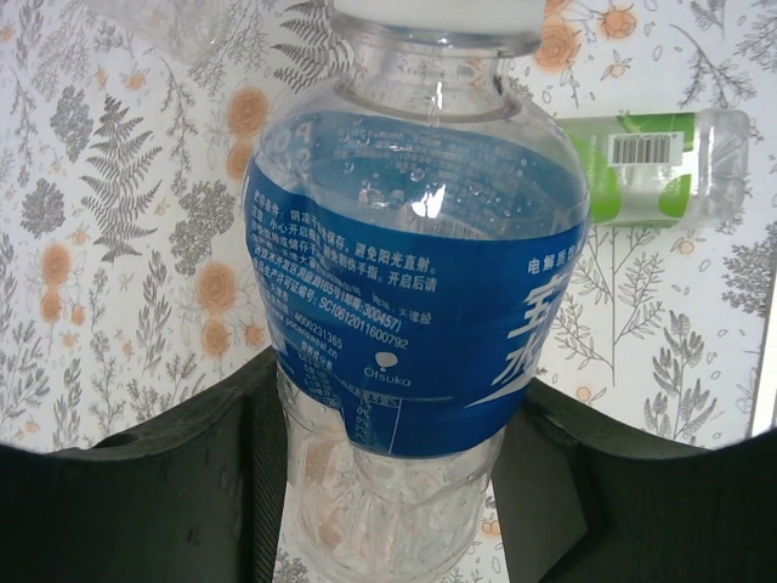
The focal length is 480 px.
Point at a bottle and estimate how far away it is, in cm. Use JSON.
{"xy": [417, 194], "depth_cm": 6.7}
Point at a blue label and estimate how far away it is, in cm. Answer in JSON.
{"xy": [414, 333], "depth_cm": 6.9}
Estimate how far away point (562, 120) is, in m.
0.259
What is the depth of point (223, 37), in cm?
40.0
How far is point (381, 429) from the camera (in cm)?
8.4
